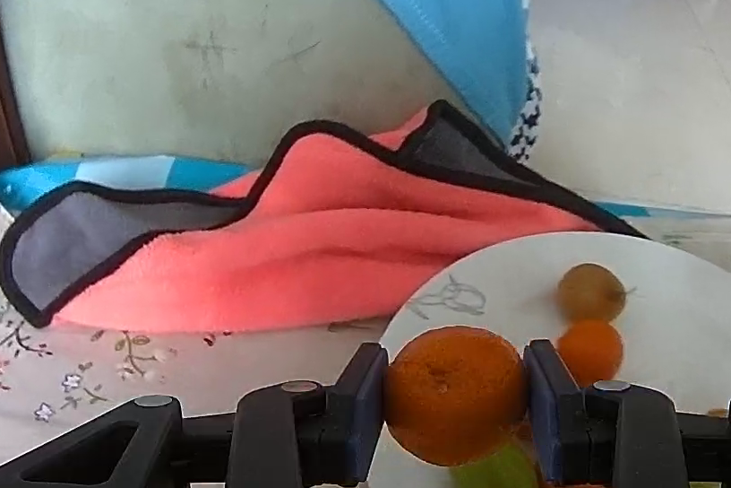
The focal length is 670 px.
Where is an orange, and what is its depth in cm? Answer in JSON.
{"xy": [457, 400], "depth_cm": 12.8}
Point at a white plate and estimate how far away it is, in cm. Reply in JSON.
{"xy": [706, 339], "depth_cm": 28.6}
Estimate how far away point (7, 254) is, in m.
0.266
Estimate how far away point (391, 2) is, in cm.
31.4
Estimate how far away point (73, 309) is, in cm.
24.8
